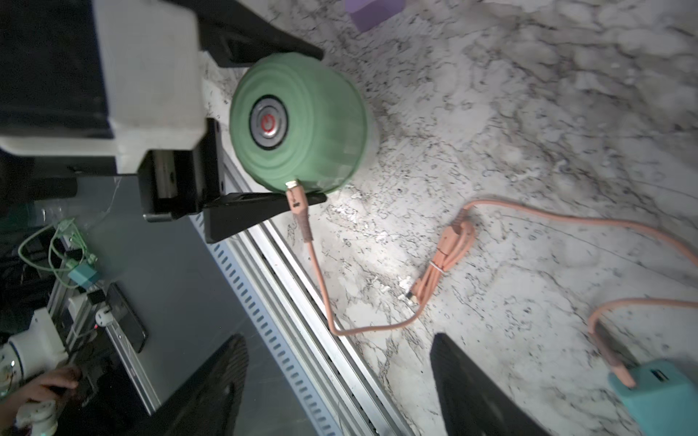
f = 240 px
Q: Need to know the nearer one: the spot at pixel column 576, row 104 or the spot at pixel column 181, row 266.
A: the spot at pixel column 576, row 104
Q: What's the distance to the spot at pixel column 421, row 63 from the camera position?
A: 8.7 in
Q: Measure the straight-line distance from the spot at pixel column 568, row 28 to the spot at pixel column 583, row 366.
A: 9.8 in
